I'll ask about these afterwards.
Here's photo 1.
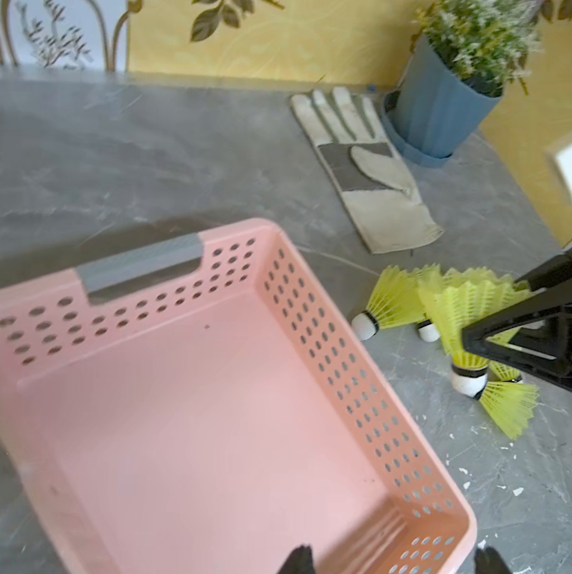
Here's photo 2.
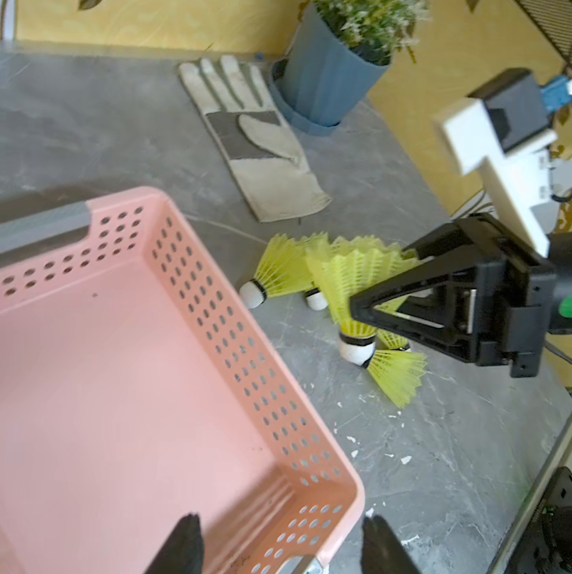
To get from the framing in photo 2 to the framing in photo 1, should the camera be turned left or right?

left

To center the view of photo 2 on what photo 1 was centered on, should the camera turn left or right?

left

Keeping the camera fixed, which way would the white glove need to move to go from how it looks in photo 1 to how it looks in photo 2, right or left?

left

